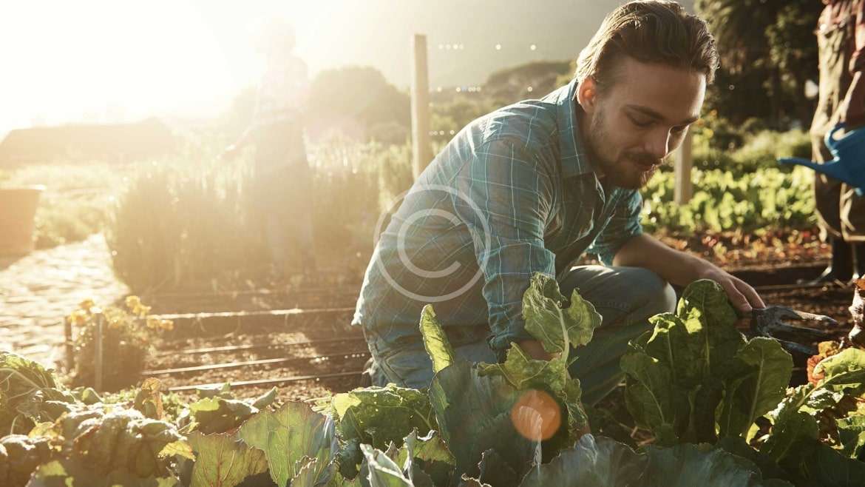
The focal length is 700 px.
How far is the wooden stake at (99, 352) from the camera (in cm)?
319.3
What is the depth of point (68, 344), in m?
3.586
